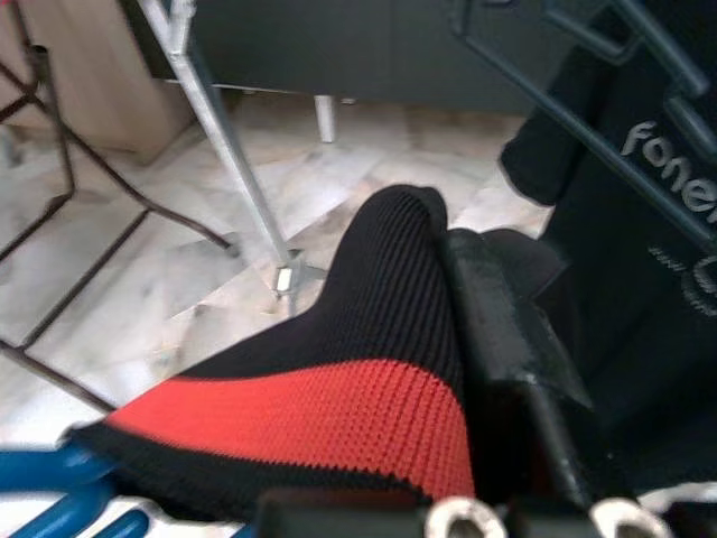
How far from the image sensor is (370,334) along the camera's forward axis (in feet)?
0.21

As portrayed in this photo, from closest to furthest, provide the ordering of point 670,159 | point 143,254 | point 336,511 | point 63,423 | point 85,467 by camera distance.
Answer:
point 336,511, point 85,467, point 670,159, point 63,423, point 143,254

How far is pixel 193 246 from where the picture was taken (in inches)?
46.59

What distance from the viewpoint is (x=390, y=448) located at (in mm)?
64

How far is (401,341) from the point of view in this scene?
0.06m

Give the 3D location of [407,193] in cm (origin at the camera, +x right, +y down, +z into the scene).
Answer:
(0.9, -1.3, 8.7)

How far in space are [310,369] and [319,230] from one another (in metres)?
1.12

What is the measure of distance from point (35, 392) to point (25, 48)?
0.69 m

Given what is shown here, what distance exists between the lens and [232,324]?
102.6cm

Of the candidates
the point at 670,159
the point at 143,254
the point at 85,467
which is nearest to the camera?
the point at 85,467

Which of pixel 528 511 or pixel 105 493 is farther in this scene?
pixel 105 493

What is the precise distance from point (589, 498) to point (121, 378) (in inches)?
42.08

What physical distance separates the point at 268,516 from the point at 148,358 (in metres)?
1.05

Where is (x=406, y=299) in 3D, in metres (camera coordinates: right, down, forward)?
(0.007, 0.005, 0.066)

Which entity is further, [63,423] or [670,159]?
[63,423]

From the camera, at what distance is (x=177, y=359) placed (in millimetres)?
982

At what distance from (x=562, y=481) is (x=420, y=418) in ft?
0.07

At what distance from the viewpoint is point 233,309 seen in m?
1.05

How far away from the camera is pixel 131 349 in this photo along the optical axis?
1.00 metres

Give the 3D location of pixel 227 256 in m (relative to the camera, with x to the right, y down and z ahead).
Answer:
(-0.330, -0.018, 1.150)

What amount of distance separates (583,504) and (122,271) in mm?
1256

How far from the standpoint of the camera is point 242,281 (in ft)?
3.59

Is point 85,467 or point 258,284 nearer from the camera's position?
point 85,467
